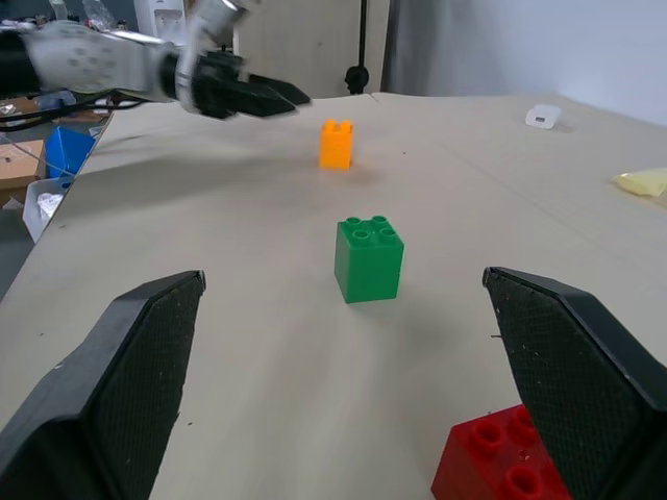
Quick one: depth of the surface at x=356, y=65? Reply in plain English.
That's 1.143 metres.
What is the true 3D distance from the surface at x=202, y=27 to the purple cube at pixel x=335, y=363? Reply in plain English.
No purple cube in view, so I can't say.
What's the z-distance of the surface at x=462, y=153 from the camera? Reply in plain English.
It's roughly 0.476 metres from the lens.
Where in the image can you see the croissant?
I can't find the croissant in this picture.
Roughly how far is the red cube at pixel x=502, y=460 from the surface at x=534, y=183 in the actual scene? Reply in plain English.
0.344 metres
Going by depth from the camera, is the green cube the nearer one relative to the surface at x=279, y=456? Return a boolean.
false
